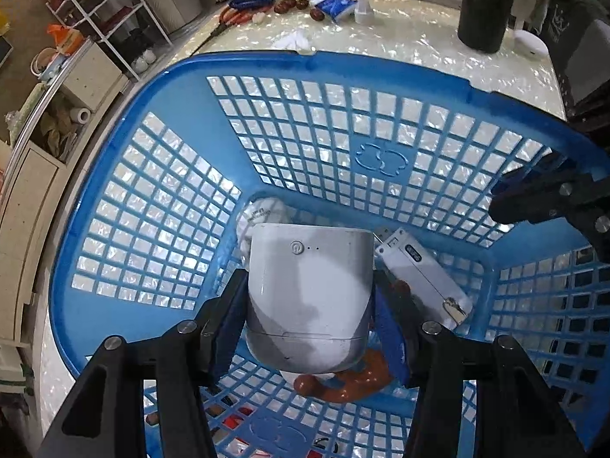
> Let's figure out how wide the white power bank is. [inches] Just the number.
1.8
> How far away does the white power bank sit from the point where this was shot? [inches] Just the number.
3.5
